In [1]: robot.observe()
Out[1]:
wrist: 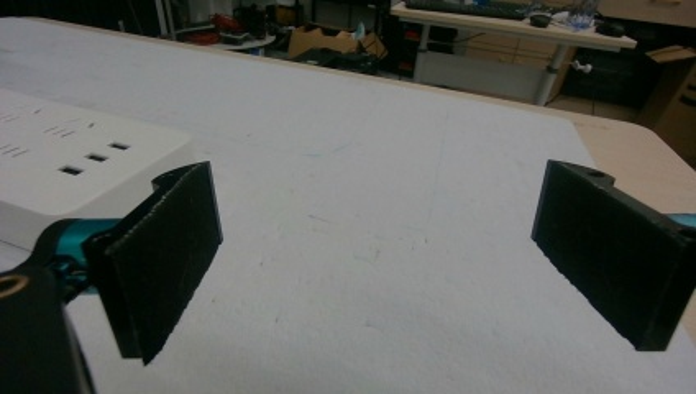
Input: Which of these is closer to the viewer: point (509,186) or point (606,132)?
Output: point (509,186)
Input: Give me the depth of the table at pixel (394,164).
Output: around 26.1 cm
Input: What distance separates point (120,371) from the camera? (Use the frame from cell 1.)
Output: around 12.4 cm
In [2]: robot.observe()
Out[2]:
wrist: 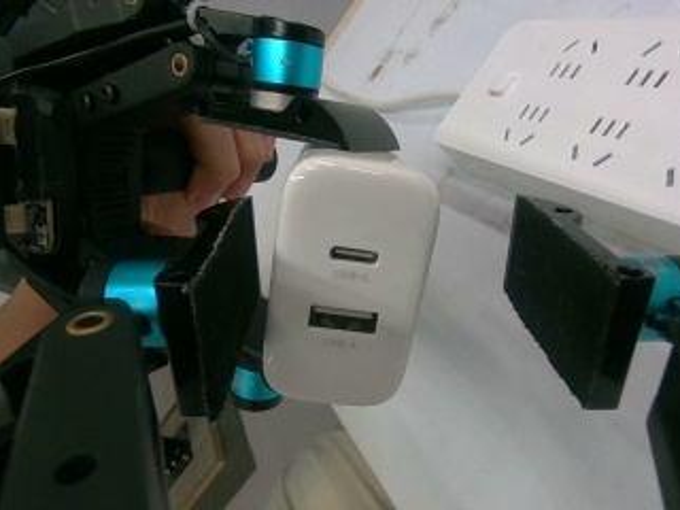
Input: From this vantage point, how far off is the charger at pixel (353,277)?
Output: around 8.2 cm
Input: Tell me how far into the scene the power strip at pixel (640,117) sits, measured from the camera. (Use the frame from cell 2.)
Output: around 18.3 cm
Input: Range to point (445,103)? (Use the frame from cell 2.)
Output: around 33.4 cm
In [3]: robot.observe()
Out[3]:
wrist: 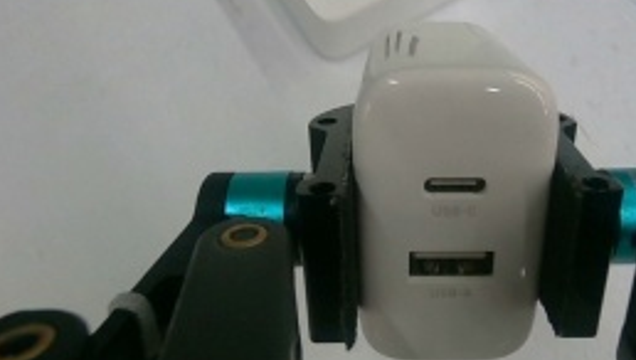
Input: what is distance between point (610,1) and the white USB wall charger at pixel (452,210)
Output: around 21.0 cm
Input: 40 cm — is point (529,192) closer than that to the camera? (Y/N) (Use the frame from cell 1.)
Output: Y
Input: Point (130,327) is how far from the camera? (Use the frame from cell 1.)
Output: around 6.1 cm
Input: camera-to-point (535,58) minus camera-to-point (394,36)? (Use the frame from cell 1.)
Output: around -59.1 cm
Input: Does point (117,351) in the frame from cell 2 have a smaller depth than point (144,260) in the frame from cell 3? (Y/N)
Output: Y
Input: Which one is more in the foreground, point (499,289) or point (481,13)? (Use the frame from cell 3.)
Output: point (499,289)
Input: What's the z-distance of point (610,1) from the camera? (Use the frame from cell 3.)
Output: around 23.6 cm
